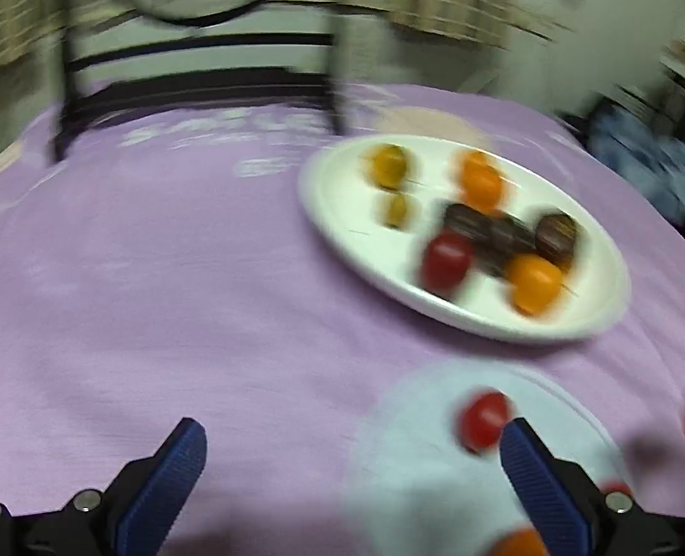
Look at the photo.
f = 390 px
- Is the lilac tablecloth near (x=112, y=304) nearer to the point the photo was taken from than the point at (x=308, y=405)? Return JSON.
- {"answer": false}
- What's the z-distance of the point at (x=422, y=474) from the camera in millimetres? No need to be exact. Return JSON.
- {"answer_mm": 155}
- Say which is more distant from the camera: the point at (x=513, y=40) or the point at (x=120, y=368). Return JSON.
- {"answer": "point at (x=513, y=40)"}
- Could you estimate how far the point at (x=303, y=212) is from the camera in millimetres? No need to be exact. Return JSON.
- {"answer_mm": 294}
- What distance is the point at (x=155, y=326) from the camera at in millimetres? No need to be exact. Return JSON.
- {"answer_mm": 198}
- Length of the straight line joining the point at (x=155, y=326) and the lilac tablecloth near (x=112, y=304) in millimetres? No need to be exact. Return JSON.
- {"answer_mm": 37}
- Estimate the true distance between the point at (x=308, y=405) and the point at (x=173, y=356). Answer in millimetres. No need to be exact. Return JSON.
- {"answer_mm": 75}
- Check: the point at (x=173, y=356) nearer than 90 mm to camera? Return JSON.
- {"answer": false}
